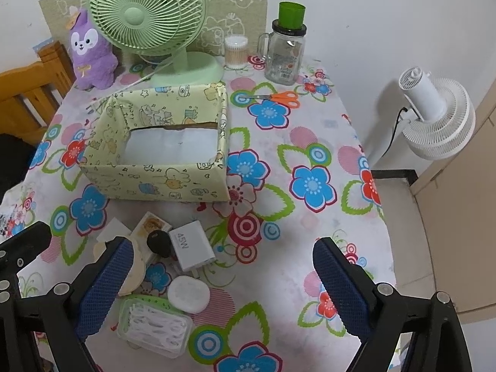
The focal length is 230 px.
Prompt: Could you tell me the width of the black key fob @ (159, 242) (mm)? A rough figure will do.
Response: About 32 mm.

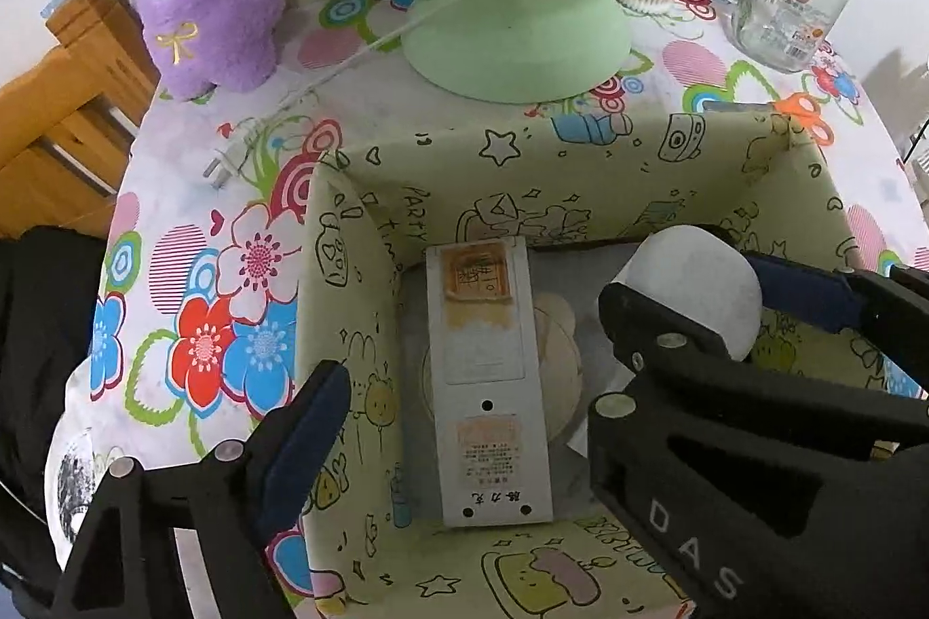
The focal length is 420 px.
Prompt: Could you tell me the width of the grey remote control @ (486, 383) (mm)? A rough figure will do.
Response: About 44 mm.

